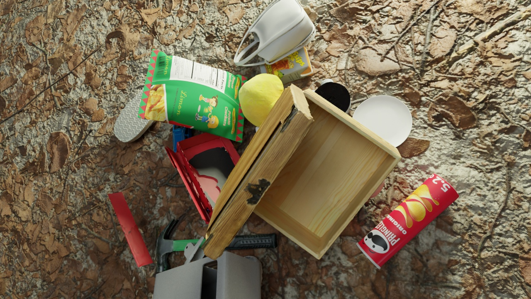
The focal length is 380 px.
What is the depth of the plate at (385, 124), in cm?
88.9
